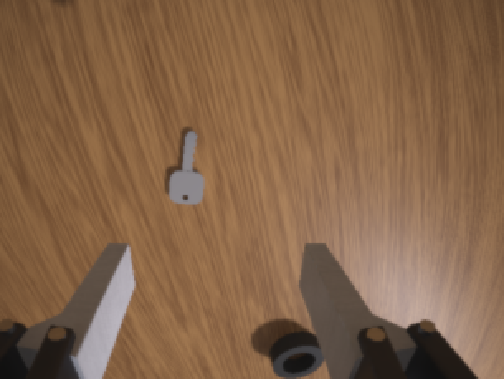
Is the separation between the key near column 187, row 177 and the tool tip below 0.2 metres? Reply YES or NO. YES
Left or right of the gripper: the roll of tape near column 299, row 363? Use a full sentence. In the photo, the roll of tape near column 299, row 363 is found to the right of the gripper.
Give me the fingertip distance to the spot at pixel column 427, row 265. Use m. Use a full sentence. Distance from the claw tips to the spot at pixel column 427, row 265 is estimated at 0.248 metres.
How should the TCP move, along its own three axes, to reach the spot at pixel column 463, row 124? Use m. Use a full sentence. The hand-frame displacement from the fingertips to the spot at pixel column 463, row 124 is 0.203 metres to the right, 0.047 metres up and 0.118 metres forward.
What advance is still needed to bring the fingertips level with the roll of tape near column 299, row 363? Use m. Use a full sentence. The roll of tape near column 299, row 363 lies ahead of the gripper tips, along the gripper axis, by 0.110 metres.
